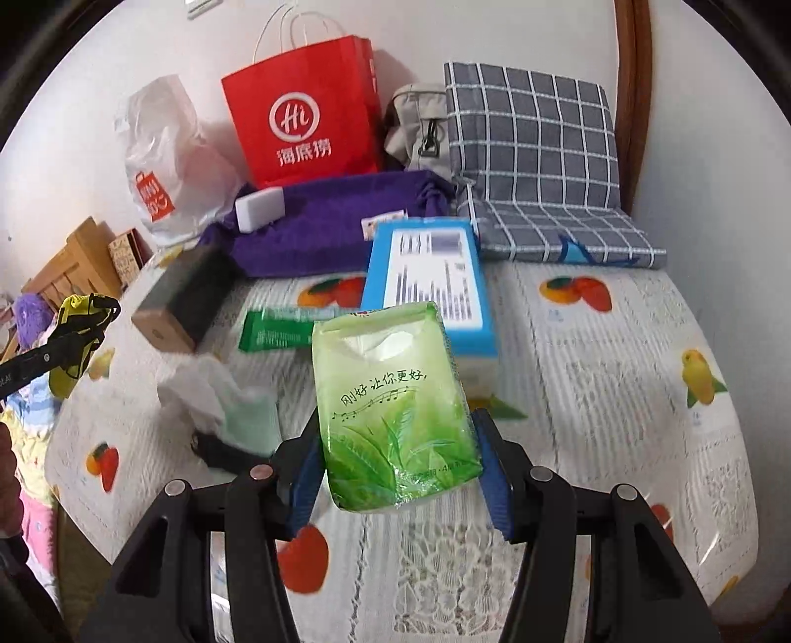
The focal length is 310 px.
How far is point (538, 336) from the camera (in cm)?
24.3
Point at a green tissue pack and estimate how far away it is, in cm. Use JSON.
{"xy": [399, 440], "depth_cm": 9.5}
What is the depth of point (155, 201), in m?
0.37
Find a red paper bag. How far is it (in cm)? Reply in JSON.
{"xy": [306, 112], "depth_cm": 35.5}
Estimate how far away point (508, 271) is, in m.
0.30
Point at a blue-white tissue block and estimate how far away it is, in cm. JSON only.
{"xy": [421, 259], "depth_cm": 22.9}
